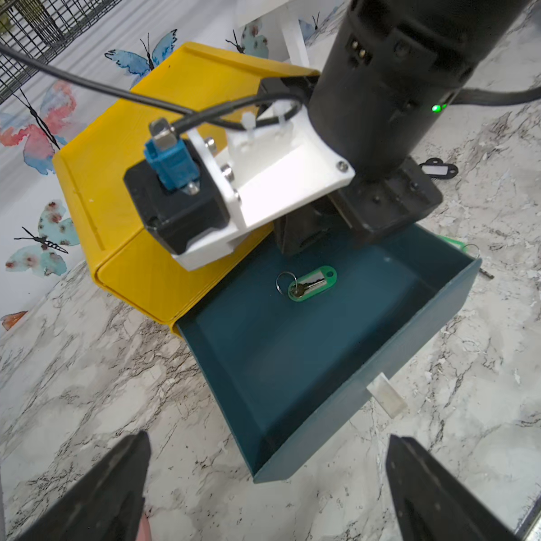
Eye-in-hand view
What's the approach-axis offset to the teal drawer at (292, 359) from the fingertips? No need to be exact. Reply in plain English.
14 cm along the approach axis.

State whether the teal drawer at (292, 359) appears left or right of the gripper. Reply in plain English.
Easy: right.

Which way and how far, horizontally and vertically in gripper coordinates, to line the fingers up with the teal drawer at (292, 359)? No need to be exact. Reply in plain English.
The gripper should go 2 cm to the right and 9 cm down.

